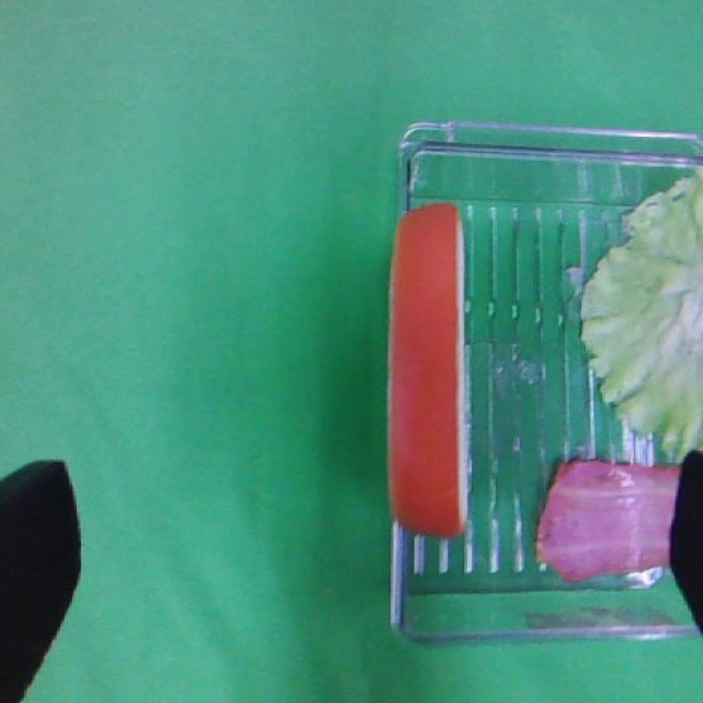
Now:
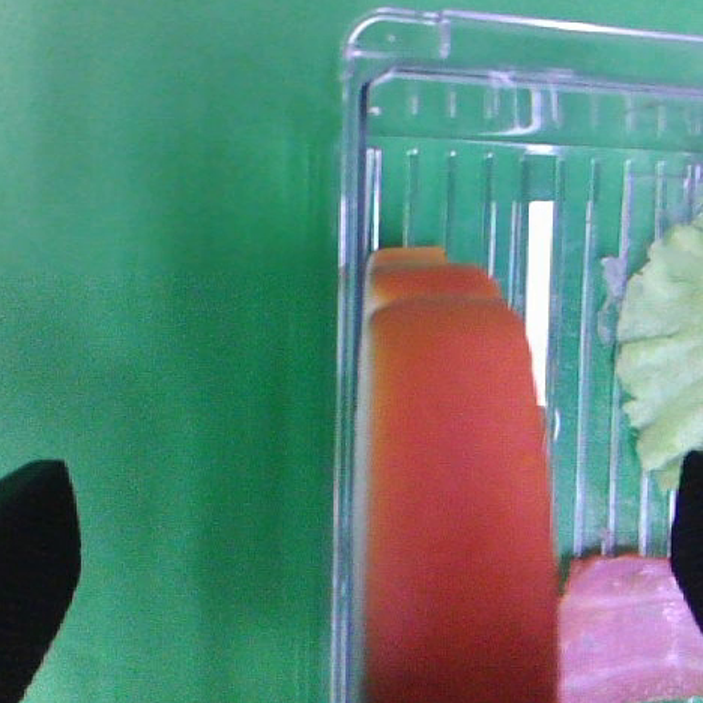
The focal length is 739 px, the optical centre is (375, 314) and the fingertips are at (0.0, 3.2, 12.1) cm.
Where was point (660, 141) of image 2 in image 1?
[601, 199]
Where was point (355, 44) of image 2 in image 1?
[403, 137]
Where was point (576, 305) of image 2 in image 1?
[553, 300]
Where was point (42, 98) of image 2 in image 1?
[245, 181]
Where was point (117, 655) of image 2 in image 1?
[273, 494]
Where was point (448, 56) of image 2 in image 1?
[452, 140]
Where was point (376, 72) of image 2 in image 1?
[414, 150]
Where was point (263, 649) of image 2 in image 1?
[356, 503]
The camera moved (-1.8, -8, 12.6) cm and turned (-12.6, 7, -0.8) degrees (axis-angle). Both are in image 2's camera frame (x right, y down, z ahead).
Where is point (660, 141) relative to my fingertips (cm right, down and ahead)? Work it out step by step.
Match in image 1: (601, 199)
Lens distortion: small
With the camera's turn undone = (601, 199) rotated by (12.6, -7, 0.8) degrees = (518, 33)
Disparity in x = 518 − 660 = -142 px
Pixels from centre = 518 − 375 = 143 px
Depth = (focal length × move right − pixels from centre × move ahead) / disparity = (739 × (-1.8) − 143 × 12.6) / (-142) = (-1330.2 − 1801.8) / (-142) = -3132 / (-142) = 22.1 cm
Right of the camera = (x − centre x) × depth / focal length = (660 − 375) × 22.1 / 739 = 8.5 cm
Down from the camera = (y − centre y) × depth / focal length = (141 − 314) × 22.1 / 739 = -5.2 cm
From the fingertips = (right, down, depth) − fingertips = (8.5, -5.2, 22.1) − (0.0, 3.2, 12.1) = (8.5, -8.4, 10.0) cm
Between the fingers? no
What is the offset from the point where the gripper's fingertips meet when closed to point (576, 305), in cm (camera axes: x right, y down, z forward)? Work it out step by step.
Match in image 1: (553, 300)
Lens distortion: small
With the camera's turn undone = (553, 300) rotated by (12.6, -7, 0.8) degrees = (464, 138)
Disparity in y = 138 − 305 = -167 px
Pixels from centre = 138 − 314 = -176 px
Depth = (focal length × move down − pixels from centre × move ahead) / disparity = (739 × (-8) − (-176) × 12.6) / (-167) = (-5912 − (-2217.6)) / (-167) = -3694.4 / (-167) = 22.1 cm
Right of the camera = (x − centre x) × depth / focal length = (576 − 375) × 22.1 / 739 = 6.0 cm
Down from the camera = (y − centre y) × depth / focal length = (305 − 314) × 22.1 / 739 = -0.3 cm
From the fingertips = (right, down, depth) − fingertips = (6.0, -0.3, 22.1) − (0.0, 3.2, 12.1) = (6.0, -3.5, 10.0) cm
Between the fingers? no
